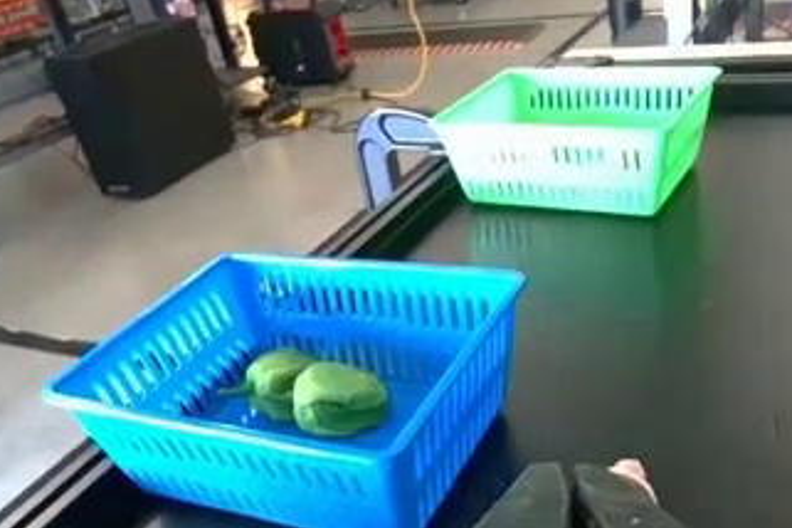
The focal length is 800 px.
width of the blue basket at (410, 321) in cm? Roughly 15.9 cm.
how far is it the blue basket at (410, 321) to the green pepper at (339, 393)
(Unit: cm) Roughly 4.4 cm.
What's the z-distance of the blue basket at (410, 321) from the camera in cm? Roughly 34.0 cm.
